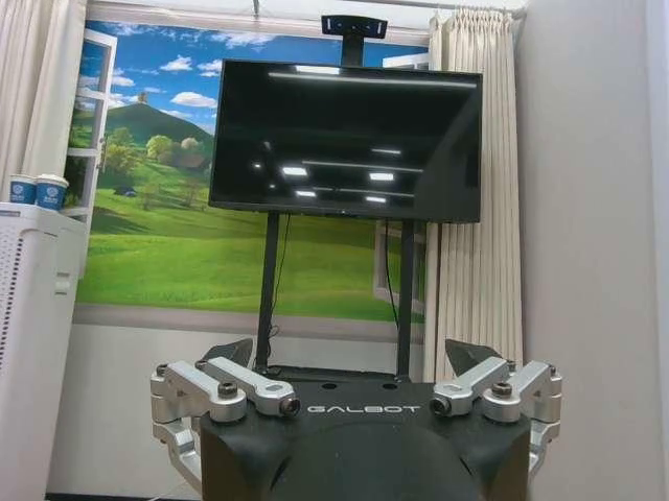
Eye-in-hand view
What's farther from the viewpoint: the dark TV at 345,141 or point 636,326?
The dark TV at 345,141 lies farther out.
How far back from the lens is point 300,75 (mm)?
I'd say 1491 mm.
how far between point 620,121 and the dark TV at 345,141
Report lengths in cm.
They're about 82.5 cm apart.
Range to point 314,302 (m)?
About 1.641 m from the camera.
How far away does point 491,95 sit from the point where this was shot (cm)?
Around 164.4 cm.
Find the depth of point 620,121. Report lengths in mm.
Somewhere near 1127 mm.
